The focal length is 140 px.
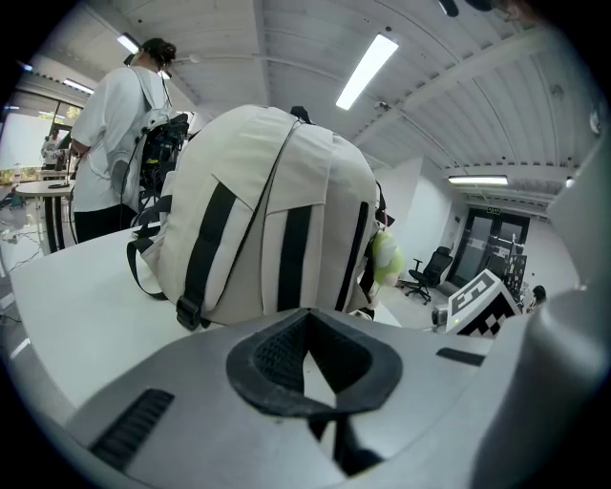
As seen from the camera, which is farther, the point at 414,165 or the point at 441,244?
the point at 441,244

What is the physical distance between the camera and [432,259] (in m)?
2.604

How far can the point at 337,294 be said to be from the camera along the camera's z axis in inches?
7.36

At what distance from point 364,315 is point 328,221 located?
21.4cm

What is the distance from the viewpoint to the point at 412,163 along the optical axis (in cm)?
266.6

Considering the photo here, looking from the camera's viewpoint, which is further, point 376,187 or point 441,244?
point 441,244

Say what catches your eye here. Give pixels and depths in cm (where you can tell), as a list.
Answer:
- white shirt (109, 134)
- bag (268, 220): 15.1 cm

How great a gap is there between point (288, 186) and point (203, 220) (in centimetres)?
9.9

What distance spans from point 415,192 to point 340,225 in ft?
11.254

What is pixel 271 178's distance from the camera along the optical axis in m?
0.158

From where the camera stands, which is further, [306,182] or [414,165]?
[414,165]

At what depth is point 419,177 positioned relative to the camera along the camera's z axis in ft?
8.172

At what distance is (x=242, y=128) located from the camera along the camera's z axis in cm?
16.8

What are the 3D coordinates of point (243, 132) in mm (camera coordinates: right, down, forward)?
(-87, -151, 164)

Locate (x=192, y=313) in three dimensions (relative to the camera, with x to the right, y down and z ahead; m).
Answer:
(-0.130, 0.084, 0.129)

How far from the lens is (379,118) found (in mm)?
1904

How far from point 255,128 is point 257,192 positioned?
0.372 feet

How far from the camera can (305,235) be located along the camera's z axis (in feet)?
0.508
